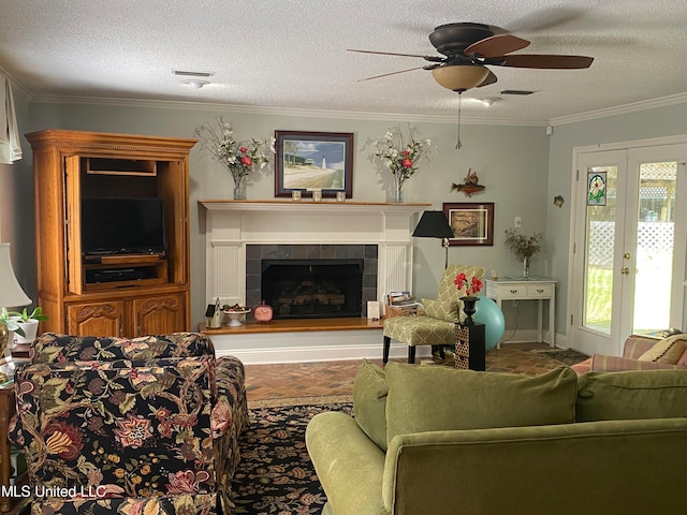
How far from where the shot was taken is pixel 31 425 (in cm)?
250

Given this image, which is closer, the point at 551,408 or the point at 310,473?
the point at 551,408

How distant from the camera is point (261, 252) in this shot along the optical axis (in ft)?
21.2

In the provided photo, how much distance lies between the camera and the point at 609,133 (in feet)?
20.6

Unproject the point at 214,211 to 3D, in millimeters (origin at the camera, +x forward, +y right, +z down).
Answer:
(6211, -1239, -437)

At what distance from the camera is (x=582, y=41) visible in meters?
3.68

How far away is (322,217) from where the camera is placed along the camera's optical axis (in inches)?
258

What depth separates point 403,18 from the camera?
3270 mm

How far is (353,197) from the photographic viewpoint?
666 centimetres

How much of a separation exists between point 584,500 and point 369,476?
68cm

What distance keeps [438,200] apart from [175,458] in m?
4.81

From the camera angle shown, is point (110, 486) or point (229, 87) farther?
point (229, 87)

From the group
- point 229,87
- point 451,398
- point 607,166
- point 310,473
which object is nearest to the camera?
point 451,398

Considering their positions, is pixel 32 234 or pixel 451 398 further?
pixel 32 234

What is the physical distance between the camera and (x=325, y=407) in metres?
4.79

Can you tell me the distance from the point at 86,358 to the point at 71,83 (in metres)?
3.24

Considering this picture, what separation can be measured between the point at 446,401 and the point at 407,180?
4.88m

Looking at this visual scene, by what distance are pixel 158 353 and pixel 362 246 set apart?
13.3 feet

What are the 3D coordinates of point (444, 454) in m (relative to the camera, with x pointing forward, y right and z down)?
(1.93, 0.30, 0.59)

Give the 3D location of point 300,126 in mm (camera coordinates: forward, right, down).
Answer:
(6445, -432, -1307)

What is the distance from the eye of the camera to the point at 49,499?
2627 mm

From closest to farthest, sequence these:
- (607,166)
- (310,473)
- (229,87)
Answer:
(310,473) → (229,87) → (607,166)

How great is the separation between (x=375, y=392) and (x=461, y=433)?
458mm
